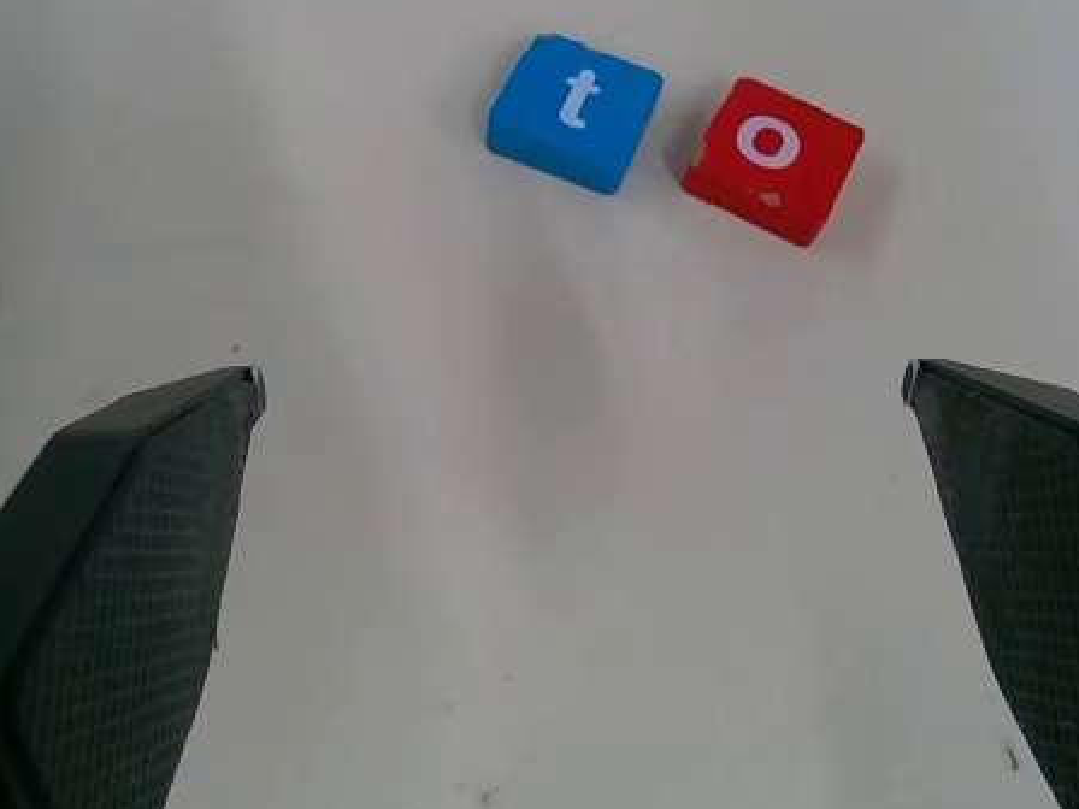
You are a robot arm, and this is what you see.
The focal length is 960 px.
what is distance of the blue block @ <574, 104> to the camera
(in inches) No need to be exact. That's 9 inches.
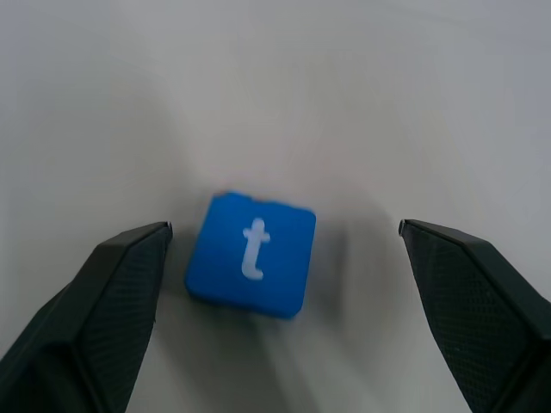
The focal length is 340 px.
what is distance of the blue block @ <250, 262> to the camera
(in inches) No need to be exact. That's 4 inches.
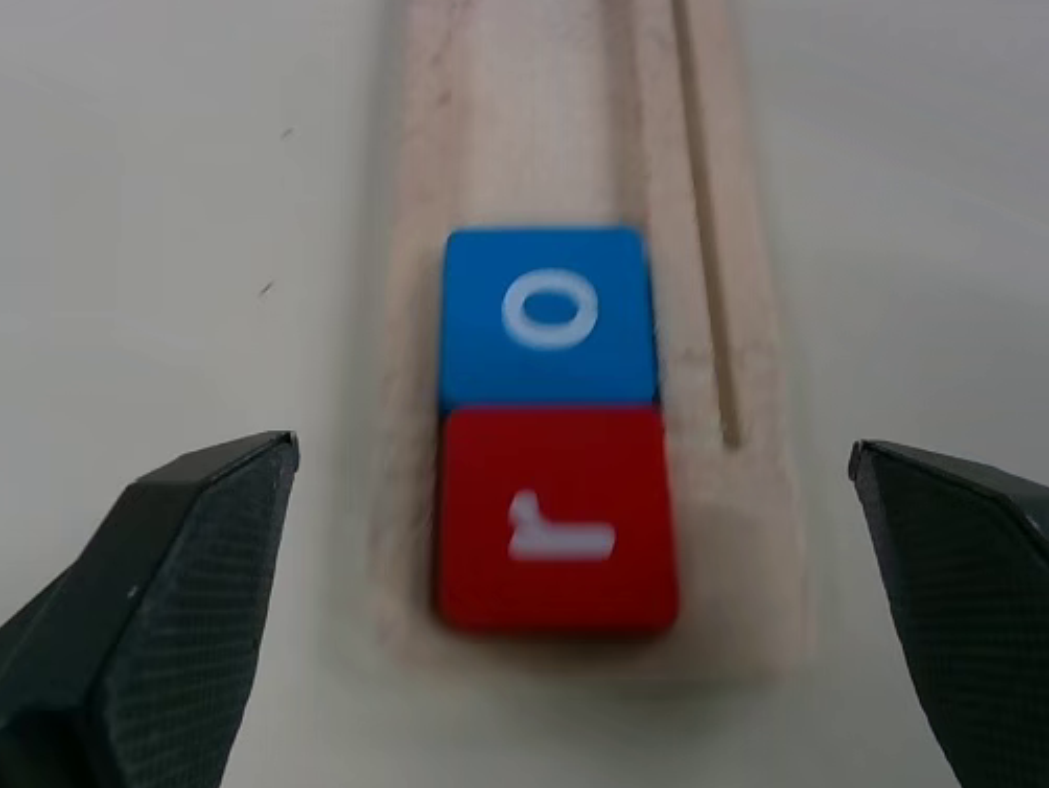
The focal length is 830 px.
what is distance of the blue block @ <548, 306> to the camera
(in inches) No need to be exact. That's 5 inches.
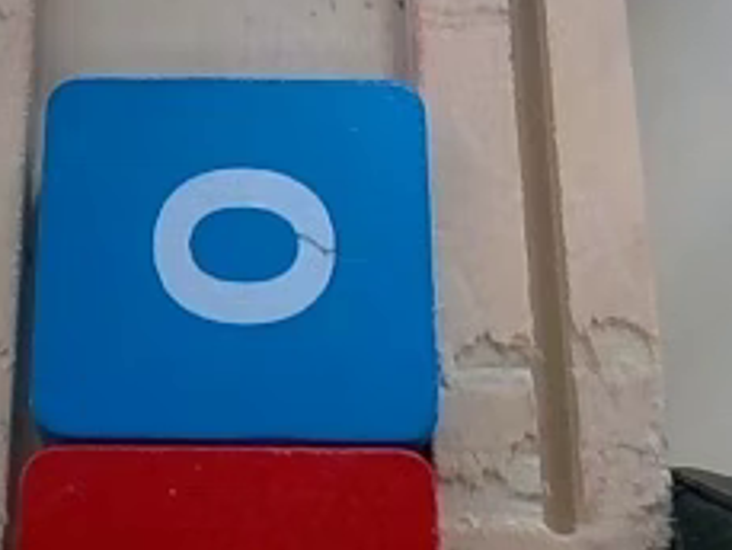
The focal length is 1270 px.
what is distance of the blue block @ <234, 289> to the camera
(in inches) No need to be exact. That's 4 inches.
